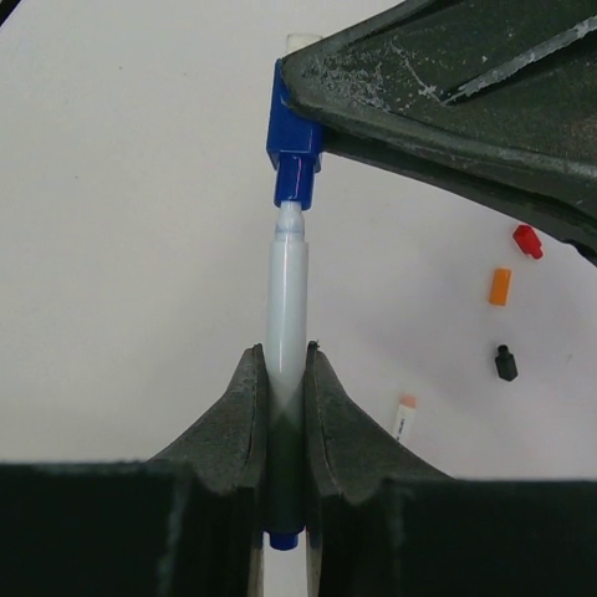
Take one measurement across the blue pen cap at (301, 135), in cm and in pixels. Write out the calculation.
Physical size ≈ 1.2 cm
Endpoints: (267, 133), (322, 137)
Apparent size = √((322 - 267)² + (137 - 133)²) = 55 px
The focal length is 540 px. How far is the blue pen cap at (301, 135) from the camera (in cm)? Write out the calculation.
Depth = focal length · physical size / apparent size = 540 · 1.2 / 55 = 11.8 cm
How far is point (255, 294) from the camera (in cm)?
33.6
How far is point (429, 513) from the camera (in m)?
0.03
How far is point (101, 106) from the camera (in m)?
0.27
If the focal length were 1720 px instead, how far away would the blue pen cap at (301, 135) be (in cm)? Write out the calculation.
Depth = focal length · physical size / apparent size = 1720 · 1.2 / 55 = 37.5 cm
